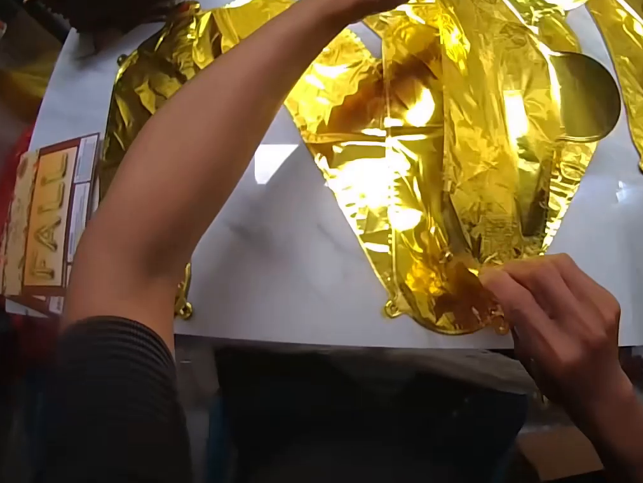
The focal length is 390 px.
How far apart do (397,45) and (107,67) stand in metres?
0.37

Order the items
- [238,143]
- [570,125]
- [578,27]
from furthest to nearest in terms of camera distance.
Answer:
[578,27], [570,125], [238,143]

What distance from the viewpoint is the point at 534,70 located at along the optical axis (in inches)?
12.16

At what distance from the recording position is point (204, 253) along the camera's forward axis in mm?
372

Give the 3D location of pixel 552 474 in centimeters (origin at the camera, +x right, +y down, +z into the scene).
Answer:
(42.2, 41.7, 53.0)

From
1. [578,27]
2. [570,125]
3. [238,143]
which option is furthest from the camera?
[578,27]

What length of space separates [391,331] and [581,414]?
0.591 ft

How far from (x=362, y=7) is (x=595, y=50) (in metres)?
0.35

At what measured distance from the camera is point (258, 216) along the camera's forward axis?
37.2 centimetres

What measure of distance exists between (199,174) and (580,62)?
34.5cm

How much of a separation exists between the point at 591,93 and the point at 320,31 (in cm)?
25.1

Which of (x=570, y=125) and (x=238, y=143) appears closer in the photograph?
(x=238, y=143)

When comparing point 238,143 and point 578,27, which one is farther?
point 578,27

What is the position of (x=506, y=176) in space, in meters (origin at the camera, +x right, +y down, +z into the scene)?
(0.151, -0.057, 0.295)

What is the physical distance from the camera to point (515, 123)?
0.996 ft

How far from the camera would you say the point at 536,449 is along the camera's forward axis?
61.3 cm

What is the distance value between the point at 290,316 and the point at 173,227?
0.16 m

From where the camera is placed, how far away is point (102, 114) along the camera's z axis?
416mm

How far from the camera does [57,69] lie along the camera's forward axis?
18.00 inches

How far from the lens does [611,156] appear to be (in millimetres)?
338

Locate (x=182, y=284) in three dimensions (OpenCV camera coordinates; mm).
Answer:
(-136, 40, 366)

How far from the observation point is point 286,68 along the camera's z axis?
0.845 feet
